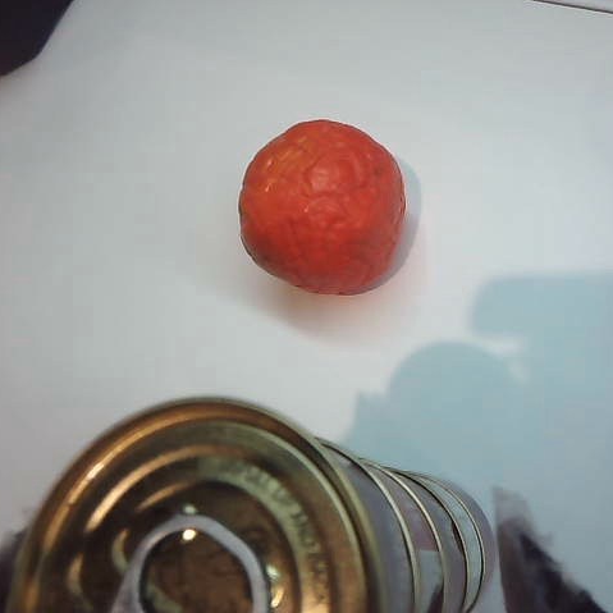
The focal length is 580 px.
Only counting the approach direction, the round orange-red fruit is forward of the fingertip plane by 14.8 centimeters.
The lateral shift required before the jaws line up with the round orange-red fruit is 0.4 centimeters right.
